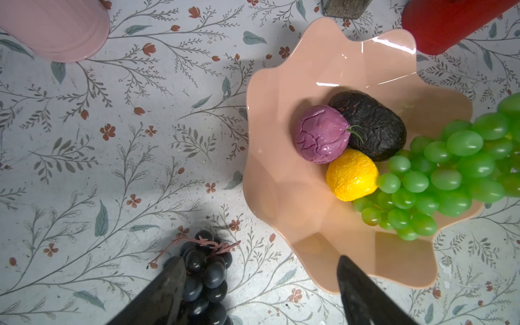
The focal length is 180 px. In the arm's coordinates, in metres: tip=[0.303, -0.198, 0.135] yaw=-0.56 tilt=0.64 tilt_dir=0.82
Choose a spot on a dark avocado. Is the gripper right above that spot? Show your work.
Dark avocado: at (382, 131)
Spot straight below the gripper: (244, 227)
Offset right in the picture ≈ 0.135 m
Offset up in the picture ≈ 0.093 m
Picture right, in the arm's axes = (cos(yaw), sin(yaw)) = (cos(-0.56), sin(-0.56)) = (0.847, -0.531)
Picture up, in the arm's axes = (-sin(yaw), cos(yaw)) = (0.531, 0.847)
Move = offset right × picture right + offset up × picture up = 0.135 × (0.847, -0.531) + 0.093 × (0.531, 0.847) = (0.164, 0.007) m
New position = tip + move = (0.303, -0.198) + (0.164, 0.007) = (0.467, -0.191) m
Length of the move = √(0.164² + 0.007²) = 0.164 m
Lined up (within 0.02 m)? 0.164 ≥ 0.02, so no
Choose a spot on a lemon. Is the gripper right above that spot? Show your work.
Lemon: at (353, 174)
Spot straight below the gripper: (244, 227)
Offset right in the picture ≈ 0.105 m
Offset up in the picture ≈ 0.053 m
Picture right, in the arm's axes = (cos(yaw), sin(yaw)) = (cos(-0.56), sin(-0.56)) = (0.847, -0.531)
Picture up, in the arm's axes = (-sin(yaw), cos(yaw)) = (0.531, 0.847)
Move = offset right × picture right + offset up × picture up = 0.105 × (0.847, -0.531) + 0.053 × (0.531, 0.847) = (0.117, -0.011) m
New position = tip + move = (0.303, -0.198) + (0.117, -0.011) = (0.420, -0.209) m
Length of the move = √(0.117² + (-0.011)²) = 0.118 m
Lined up (within 0.02 m)? 0.118 ≥ 0.02, so no
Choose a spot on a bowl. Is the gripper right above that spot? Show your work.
Bowl: at (329, 64)
Spot straight below the gripper: (244, 227)
Offset right in the picture ≈ 0.094 m
Offset up in the picture ≈ 0.171 m
Picture right, in the arm's axes = (cos(yaw), sin(yaw)) = (cos(-0.56), sin(-0.56)) = (0.847, -0.531)
Picture up, in the arm's axes = (-sin(yaw), cos(yaw)) = (0.531, 0.847)
Move = offset right × picture right + offset up × picture up = 0.094 × (0.847, -0.531) + 0.171 × (0.531, 0.847) = (0.170, 0.095) m
New position = tip + move = (0.303, -0.198) + (0.170, 0.095) = (0.473, -0.103) m
Length of the move = √(0.170² + 0.095²) = 0.195 m
Lined up (within 0.02 m)? 0.195 ≥ 0.02, so no
